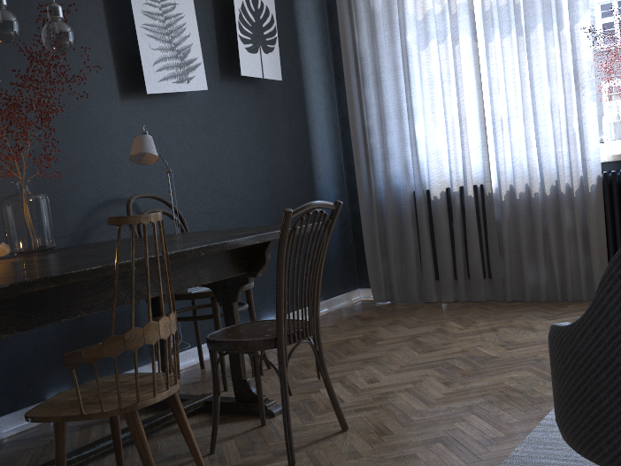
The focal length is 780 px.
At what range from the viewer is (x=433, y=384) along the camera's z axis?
10.5ft

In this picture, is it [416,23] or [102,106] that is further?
[416,23]

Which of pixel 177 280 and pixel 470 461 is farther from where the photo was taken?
pixel 177 280

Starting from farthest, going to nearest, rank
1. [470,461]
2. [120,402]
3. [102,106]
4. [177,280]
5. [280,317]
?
1. [102,106]
2. [177,280]
3. [280,317]
4. [470,461]
5. [120,402]

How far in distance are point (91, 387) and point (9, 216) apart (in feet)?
3.54

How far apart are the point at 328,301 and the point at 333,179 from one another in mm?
866

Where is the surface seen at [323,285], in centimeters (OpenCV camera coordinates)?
(9, 35, 528)

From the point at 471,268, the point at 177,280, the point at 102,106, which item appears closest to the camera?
the point at 177,280

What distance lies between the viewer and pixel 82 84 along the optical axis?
3675mm

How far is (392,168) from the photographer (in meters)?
5.23

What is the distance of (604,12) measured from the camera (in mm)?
4734

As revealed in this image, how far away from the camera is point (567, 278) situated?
4601 millimetres

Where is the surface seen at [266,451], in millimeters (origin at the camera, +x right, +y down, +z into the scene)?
(-147, 735, 2618)

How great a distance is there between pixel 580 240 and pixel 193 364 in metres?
2.32

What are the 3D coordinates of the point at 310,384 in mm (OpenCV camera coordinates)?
(2, 665, 3428)

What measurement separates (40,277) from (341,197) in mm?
3731

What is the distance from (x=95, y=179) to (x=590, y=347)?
2.87 metres

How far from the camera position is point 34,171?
3422 millimetres

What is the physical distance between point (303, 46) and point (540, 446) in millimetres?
3542

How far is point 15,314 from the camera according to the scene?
7.01ft

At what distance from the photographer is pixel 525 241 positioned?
473 cm

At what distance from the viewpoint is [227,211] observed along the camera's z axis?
4.49 m

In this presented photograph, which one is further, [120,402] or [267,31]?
[267,31]
